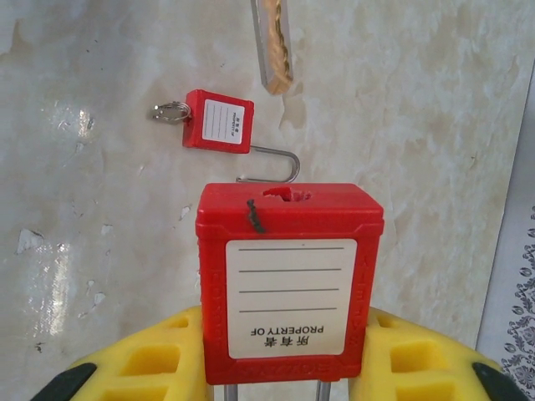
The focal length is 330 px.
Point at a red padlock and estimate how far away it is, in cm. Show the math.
Position in the image: (288, 276)
Edge pixels: (290, 185), (290, 380)
Size in pixels = 380 - 185 = 195 px
Real size ~ 3.8 cm
Depth = focal length * real size / size in pixels = 330 * 3.8 / 195 = 6.4 cm
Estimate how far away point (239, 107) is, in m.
0.234
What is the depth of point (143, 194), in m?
0.228
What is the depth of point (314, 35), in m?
0.284
